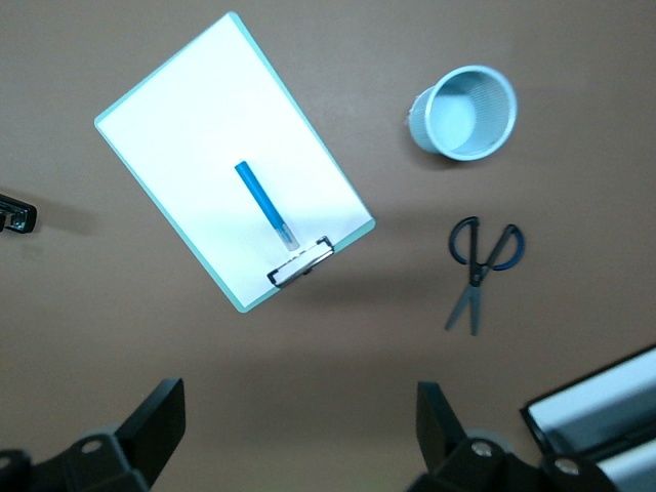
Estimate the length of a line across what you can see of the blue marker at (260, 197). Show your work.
Real size ~ 12.8 cm
Opposite edges: (239, 164), (295, 249)
Apparent size = sqrt((295 - 239)**2 + (249 - 164)**2) = 102 px
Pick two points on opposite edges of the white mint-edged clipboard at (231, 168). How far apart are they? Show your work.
Real size ~ 22.0 cm
Opposite edges: (166, 216), (304, 117)
Apparent size = sqrt((304 - 166)**2 + (216 - 117)**2) = 170 px
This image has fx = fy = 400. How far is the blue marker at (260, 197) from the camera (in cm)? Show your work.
Depth = focal length * real size / apparent size = 400 * 12.8 / 102 = 50.2 cm
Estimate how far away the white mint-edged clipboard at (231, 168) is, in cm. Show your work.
Depth = focal length * real size / apparent size = 400 * 22.0 / 170 = 51.8 cm
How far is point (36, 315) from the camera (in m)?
0.552
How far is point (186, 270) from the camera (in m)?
0.534
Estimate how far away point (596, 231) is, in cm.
51.2
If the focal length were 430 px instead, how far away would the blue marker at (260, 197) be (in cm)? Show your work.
Depth = focal length * real size / apparent size = 430 * 12.8 / 102 = 54.0 cm
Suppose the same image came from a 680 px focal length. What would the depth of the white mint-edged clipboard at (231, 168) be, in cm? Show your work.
Depth = focal length * real size / apparent size = 680 * 22.0 / 170 = 88.0 cm
